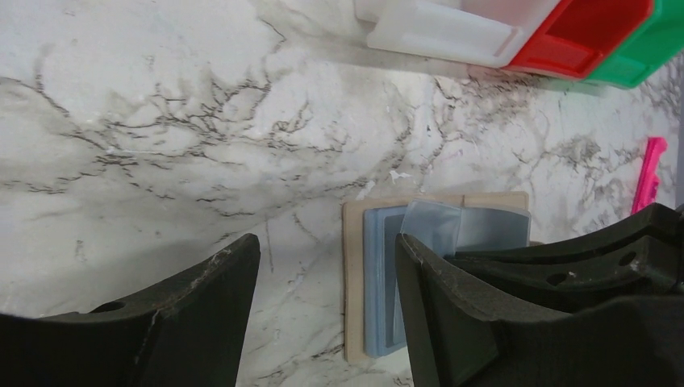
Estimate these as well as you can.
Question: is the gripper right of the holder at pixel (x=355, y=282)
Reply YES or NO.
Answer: NO

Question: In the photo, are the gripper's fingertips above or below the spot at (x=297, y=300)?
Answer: above

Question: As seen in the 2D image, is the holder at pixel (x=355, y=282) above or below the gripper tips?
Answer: below

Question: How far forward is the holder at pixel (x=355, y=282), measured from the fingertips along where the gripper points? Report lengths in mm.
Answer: 20

